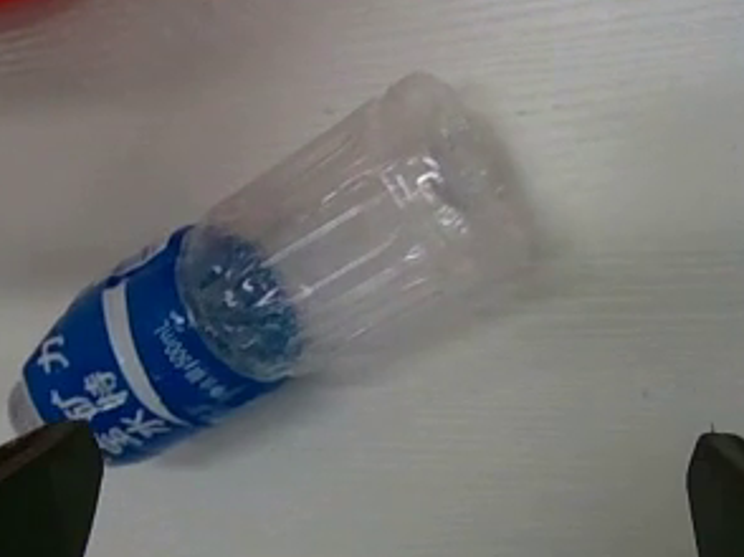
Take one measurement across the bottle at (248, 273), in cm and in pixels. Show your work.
True span ≈ 6.9 cm
Edges: (209, 213), (313, 372)
Span in pixels = √((313 − 209)² + (372 − 213)²) = 190 px
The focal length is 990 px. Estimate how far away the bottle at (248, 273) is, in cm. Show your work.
Depth = focal length × true span ÷ span in pixels = 990 × 6.9 ÷ 190 = 36.0 cm
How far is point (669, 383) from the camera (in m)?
0.330
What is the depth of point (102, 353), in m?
0.316
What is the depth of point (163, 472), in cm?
38.2
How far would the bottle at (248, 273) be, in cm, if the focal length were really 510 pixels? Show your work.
Depth = focal length × true span ÷ span in pixels = 510 × 6.9 ÷ 190 = 18.5 cm
